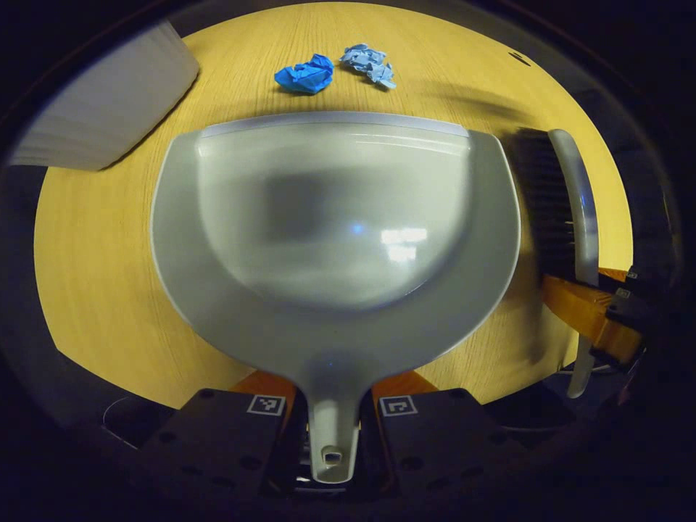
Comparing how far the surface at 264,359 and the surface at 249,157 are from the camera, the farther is the surface at 249,157.
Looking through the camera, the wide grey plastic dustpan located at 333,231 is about 5 in away.
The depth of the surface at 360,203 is 5 in.
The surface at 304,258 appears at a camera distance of 5 in.
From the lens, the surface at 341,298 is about 5 in away.
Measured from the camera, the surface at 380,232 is 5 in away.
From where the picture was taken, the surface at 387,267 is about 5 in away.
